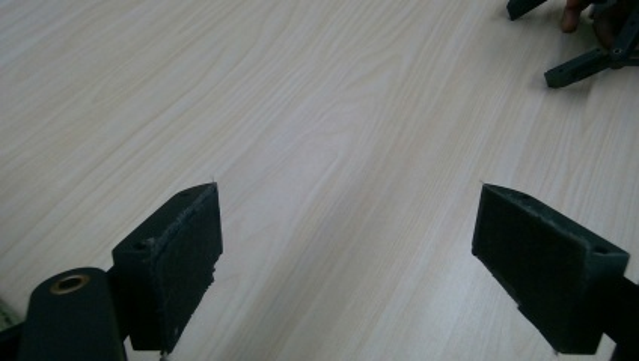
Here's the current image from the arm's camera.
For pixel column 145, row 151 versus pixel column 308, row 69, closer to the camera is pixel column 145, row 151.
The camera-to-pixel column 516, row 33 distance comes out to 33.0 cm.
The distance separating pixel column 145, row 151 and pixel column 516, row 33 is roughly 36.5 cm.
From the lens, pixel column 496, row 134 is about 26.7 cm away.
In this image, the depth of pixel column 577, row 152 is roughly 26.4 cm.
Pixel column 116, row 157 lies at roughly 23.9 cm from the camera.
